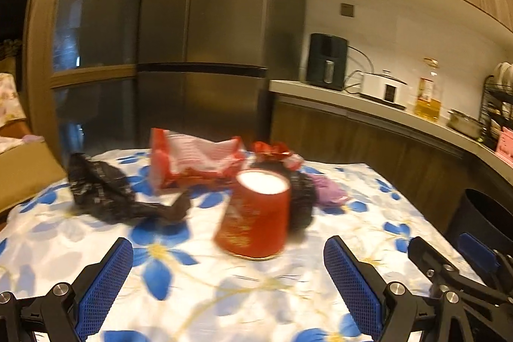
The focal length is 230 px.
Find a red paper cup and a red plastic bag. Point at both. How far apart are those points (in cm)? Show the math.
Red paper cup: at (253, 228), depth ≈ 22.7 cm
Red plastic bag: at (180, 159), depth ≈ 32.7 cm
Difference across the image ≈ 12.1 cm
Depth difference = 32.7 − 22.7 = 10.0 cm
Distance = √(difference across the image² + depth difference²) = √(12.1² + 10.0²) = 15.7 cm
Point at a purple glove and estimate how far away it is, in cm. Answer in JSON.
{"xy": [330, 194], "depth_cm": 33.2}
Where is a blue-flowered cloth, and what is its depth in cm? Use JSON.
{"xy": [203, 332], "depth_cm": 15.4}
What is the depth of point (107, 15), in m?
0.888
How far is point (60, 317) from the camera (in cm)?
4.9
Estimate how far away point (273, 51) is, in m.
0.880
